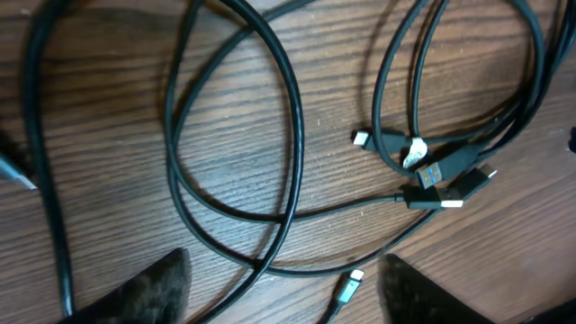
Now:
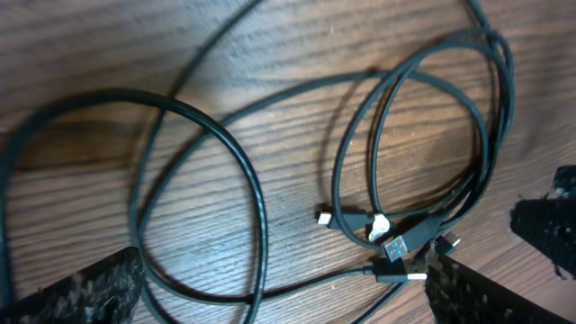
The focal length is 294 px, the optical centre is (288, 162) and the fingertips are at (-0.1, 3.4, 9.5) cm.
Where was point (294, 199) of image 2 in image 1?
[330, 115]
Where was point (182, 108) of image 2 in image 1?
out of view
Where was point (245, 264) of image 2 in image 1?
[277, 182]
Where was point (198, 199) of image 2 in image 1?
[232, 108]
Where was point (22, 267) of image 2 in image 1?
[59, 169]
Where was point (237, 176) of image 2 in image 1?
[273, 85]
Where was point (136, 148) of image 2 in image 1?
[167, 45]
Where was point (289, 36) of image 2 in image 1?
out of view
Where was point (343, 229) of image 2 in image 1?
[380, 151]
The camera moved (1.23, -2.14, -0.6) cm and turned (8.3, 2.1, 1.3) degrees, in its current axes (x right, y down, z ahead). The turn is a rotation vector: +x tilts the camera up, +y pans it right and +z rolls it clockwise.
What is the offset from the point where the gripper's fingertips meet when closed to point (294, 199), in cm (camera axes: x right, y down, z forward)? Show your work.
Match in image 1: (330, 115)
Lens distortion: small
Without the rotation = (330, 115) rotated by (-8.3, -2.1, -1.3) degrees = (318, 157)
Disparity in y = 157 - 199 = -42 px
Pixels from centre = 157 - 162 = -5 px
Depth = (focal length * move down - pixels from centre * move ahead) / disparity = (294 * (-2.14) - (-5) * (-0.6)) / (-42) = (-629.16 - 3) / (-42) = -632.16 / (-42) = 15.1 cm
Right of the camera = (x - centre x) * depth / focal length = (294 - 288) * 15.1 / 294 = 0.3 cm
Down from the camera = (y - centre y) * depth / focal length = (199 - 162) * 15.1 / 294 = 1.9 cm
Offset = (right, down, depth) - fingertips = (0.3, 1.9, 15.1) - (-0.1, 3.4, 9.5) = (0.4, -1.5, 5.6) cm
If I closed now, would that point be between the fingertips? no
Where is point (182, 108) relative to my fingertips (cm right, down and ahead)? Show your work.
Match in image 1: out of view, so can't triangulate
Depth: about 12.0 cm
Right of the camera = (x - centre x) * depth / focal length = (182 - 288) * 12.0 / 294 = -4.3 cm
Down from the camera = (y - centre y) * depth / focal length = (108 - 162) * 12.0 / 294 = -2.2 cm
Offset = (right, down, depth) - fingertips = (-4.3, -2.2, 12.0) - (-0.1, 3.4, 9.5) = (-4.2, -5.6, 2.5) cm
If I closed now, would that point be between the fingertips? no
